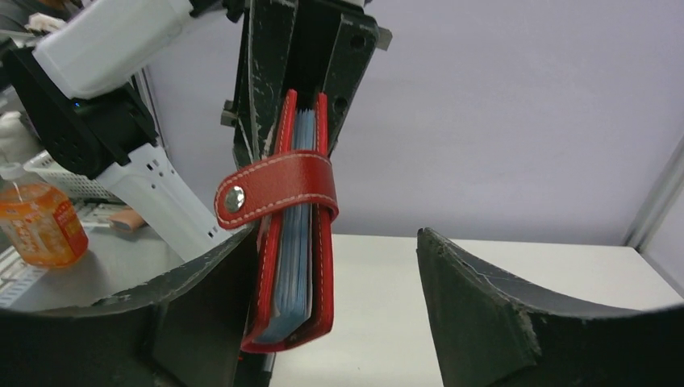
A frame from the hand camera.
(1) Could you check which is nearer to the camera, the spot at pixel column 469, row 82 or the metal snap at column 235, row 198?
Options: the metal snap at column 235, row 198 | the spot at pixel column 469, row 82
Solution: the metal snap at column 235, row 198
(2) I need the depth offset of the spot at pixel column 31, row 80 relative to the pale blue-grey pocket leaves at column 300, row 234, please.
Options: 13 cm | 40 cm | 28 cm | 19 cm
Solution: 19 cm
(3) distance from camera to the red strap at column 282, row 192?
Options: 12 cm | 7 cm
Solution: 12 cm
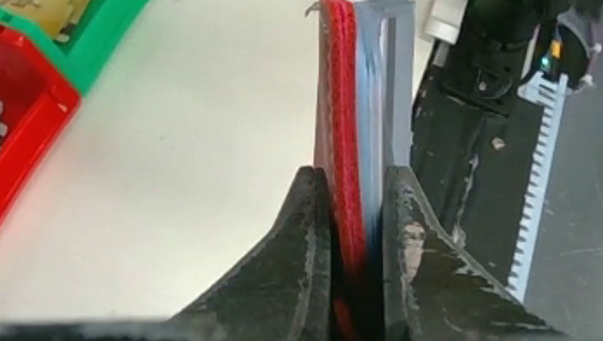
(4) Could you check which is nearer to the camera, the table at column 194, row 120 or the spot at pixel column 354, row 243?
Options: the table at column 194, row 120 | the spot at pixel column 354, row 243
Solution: the spot at pixel column 354, row 243
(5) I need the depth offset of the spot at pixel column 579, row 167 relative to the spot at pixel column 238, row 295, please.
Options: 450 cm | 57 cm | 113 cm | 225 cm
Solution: 57 cm
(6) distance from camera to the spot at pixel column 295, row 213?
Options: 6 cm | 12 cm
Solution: 12 cm
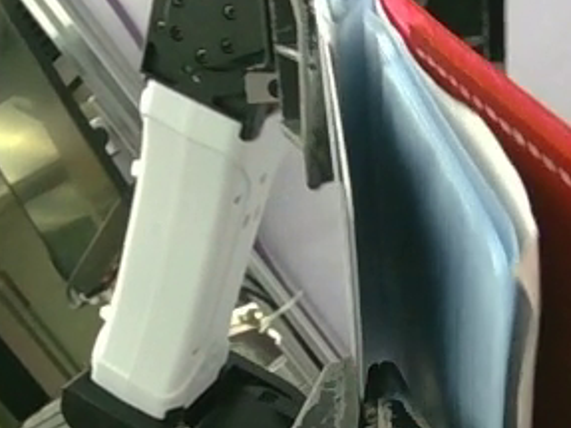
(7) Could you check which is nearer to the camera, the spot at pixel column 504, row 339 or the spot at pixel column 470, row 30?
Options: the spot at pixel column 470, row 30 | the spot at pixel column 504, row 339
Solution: the spot at pixel column 504, row 339
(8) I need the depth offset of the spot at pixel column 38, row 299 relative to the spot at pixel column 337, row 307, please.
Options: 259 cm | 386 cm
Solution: 386 cm
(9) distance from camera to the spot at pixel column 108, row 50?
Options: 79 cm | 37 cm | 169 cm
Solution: 79 cm
